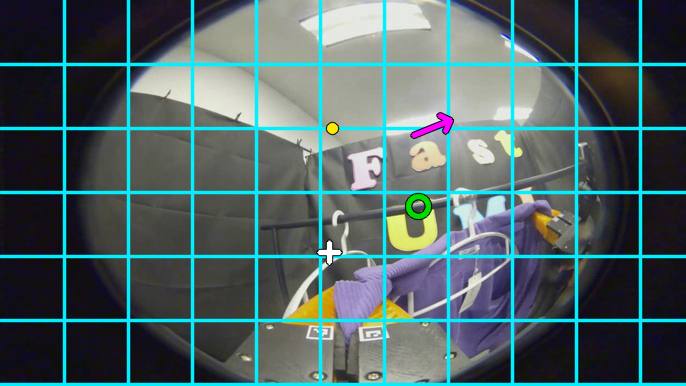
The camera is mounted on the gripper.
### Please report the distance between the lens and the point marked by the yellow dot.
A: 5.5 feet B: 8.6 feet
B

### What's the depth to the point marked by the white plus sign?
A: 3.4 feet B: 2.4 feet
A

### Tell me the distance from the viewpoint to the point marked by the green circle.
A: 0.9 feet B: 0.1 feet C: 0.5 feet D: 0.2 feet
A

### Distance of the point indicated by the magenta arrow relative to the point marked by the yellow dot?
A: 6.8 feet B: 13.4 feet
A

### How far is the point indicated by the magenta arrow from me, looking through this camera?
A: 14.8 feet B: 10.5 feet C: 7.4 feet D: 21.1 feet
C

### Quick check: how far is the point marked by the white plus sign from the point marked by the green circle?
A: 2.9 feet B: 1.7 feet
A

